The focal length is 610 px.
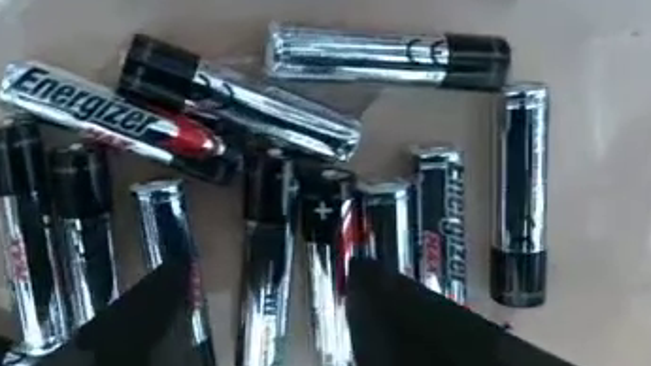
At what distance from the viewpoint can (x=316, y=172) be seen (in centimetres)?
12.1

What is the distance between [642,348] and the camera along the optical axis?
16.7 cm

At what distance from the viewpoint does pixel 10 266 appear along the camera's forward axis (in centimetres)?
11.4

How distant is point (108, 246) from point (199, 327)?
0.025 m

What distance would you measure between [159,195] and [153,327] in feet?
0.155

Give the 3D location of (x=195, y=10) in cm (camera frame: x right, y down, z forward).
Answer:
(-2.7, -3.6, 12.6)

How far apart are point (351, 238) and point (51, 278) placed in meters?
0.061

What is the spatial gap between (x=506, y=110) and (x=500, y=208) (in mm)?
20

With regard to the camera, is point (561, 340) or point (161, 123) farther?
point (561, 340)

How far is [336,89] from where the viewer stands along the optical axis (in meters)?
0.126

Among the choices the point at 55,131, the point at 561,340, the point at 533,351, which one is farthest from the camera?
the point at 561,340

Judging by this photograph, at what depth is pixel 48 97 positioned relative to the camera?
0.110 m

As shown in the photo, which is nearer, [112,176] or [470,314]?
[470,314]

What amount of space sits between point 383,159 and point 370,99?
13 mm

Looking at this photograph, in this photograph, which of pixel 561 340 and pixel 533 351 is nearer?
pixel 533 351

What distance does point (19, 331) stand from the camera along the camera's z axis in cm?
11.6

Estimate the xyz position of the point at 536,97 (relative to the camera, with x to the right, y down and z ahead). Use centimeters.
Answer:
(4.1, -1.7, 13.0)

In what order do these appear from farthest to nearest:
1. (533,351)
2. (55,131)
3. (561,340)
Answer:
1. (561,340)
2. (55,131)
3. (533,351)

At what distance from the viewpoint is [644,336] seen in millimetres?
167

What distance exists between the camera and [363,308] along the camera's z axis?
99 mm

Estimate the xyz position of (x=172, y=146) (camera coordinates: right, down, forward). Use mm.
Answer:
(-30, -7, 116)

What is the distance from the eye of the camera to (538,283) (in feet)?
0.439

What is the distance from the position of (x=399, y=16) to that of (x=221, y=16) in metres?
0.039
